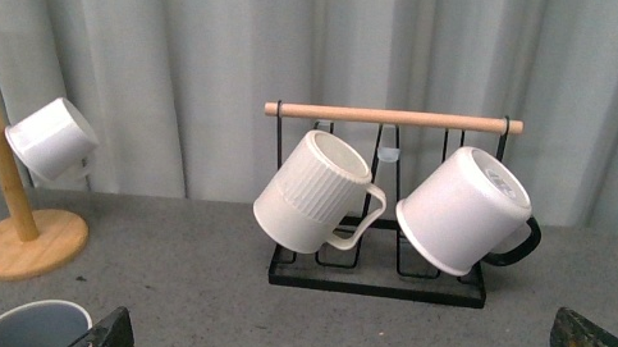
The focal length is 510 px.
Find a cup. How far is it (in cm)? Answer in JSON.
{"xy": [324, 177], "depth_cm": 45.4}
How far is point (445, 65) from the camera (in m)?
0.605
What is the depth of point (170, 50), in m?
0.605
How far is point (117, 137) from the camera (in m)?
0.655
